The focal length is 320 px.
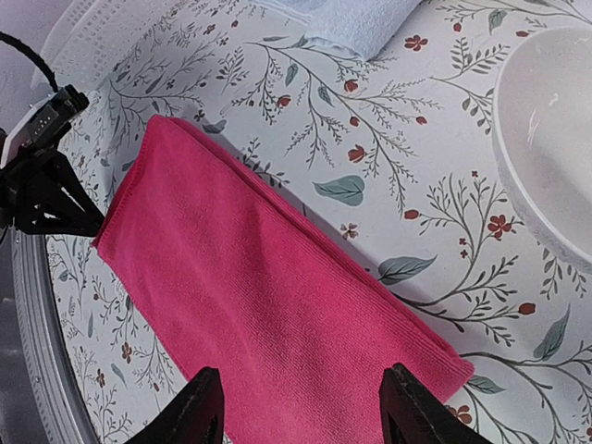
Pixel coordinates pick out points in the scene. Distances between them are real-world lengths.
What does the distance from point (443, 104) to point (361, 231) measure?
0.097 meters

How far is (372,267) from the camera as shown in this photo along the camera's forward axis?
17.3 cm

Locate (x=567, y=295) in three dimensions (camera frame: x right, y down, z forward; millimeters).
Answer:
(143, 40, 121)

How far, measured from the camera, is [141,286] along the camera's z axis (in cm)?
22.7

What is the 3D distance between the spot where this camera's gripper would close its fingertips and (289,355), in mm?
65

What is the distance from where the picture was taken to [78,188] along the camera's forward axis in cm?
24.2

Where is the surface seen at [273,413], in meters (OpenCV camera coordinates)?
(-0.013, 0.106, 0.151)

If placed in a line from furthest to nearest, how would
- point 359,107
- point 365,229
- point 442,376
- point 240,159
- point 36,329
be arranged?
1. point 36,329
2. point 240,159
3. point 359,107
4. point 365,229
5. point 442,376

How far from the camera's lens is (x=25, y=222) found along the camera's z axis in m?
0.210

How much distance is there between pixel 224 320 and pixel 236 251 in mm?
43

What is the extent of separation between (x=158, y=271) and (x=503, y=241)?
0.230m

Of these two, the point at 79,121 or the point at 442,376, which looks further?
the point at 79,121

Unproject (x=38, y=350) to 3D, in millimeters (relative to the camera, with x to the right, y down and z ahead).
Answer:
(-379, 190, 325)

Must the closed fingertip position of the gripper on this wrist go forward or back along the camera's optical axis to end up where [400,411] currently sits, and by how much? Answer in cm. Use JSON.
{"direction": "back", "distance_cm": 2.1}

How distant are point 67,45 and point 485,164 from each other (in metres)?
0.494

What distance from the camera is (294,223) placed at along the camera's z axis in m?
0.189

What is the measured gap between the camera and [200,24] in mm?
321

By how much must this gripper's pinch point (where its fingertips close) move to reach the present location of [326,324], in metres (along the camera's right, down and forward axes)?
(0.014, 0.002, 0.065)

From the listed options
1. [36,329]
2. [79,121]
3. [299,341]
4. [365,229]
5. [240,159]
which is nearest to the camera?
[299,341]

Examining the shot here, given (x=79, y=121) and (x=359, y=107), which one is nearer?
(x=359, y=107)

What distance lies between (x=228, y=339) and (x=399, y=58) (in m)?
0.220

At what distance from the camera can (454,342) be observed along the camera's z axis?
5.65 inches

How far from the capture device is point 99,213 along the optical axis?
0.842 ft

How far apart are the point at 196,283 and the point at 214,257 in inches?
0.95

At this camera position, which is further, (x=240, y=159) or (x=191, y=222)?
(x=240, y=159)

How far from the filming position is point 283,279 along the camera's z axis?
0.574 ft

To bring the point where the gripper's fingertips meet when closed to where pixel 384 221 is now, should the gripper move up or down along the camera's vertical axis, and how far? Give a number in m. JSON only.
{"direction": "up", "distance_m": 0.051}
